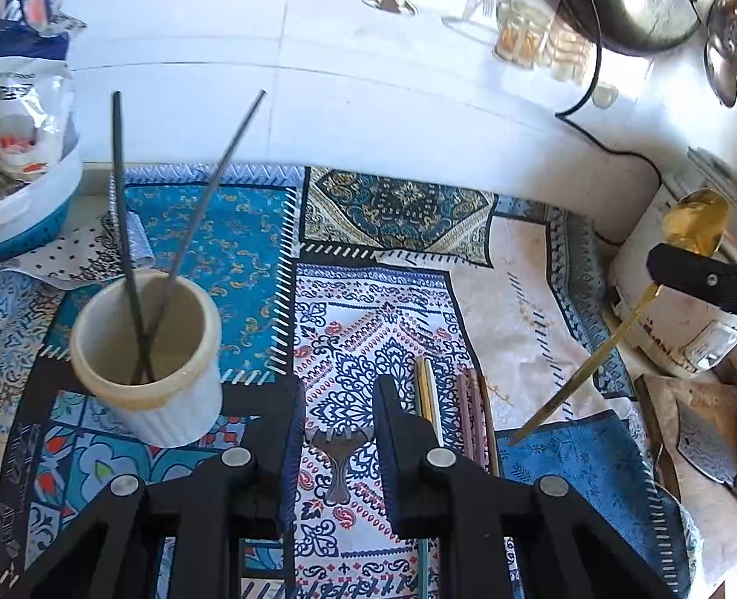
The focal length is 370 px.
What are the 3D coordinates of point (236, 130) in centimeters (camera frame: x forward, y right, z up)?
(36.6, -14.4, 18.9)

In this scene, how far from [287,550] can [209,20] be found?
46.0cm

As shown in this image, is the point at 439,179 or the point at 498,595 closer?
the point at 498,595

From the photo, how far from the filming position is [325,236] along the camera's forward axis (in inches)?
16.58

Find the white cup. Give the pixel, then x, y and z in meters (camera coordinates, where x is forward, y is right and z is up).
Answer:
[158, 354], at (0.213, -0.135, -0.036)

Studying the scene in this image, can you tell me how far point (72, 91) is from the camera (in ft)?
0.749

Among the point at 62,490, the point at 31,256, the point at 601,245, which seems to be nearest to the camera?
the point at 62,490

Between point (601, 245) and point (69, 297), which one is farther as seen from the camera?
point (601, 245)

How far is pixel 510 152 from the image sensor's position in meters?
0.416

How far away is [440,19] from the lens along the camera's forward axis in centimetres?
29.4

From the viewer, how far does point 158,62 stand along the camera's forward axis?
0.288m

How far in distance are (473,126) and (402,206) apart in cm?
13.3

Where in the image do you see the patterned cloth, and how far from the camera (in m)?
(370, 291), 0.378 m

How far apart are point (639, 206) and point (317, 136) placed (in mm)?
513

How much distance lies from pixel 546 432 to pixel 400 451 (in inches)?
11.45

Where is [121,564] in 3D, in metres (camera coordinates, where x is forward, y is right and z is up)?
(0.041, -0.041, -0.047)

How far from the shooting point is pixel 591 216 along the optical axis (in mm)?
494

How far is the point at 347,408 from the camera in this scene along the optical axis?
0.286 metres

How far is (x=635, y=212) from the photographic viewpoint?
0.487 meters
